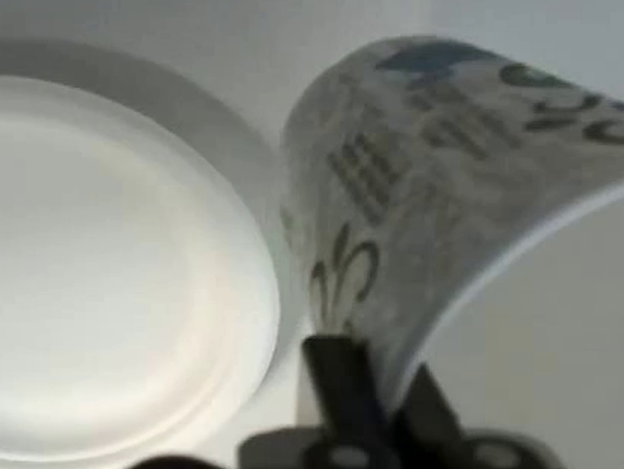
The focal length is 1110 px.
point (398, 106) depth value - 20 cm
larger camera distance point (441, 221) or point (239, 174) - point (239, 174)
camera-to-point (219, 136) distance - 30 cm
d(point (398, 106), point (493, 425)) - 6 cm
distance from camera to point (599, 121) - 17 cm
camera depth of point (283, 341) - 34 cm
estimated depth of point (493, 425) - 22 cm
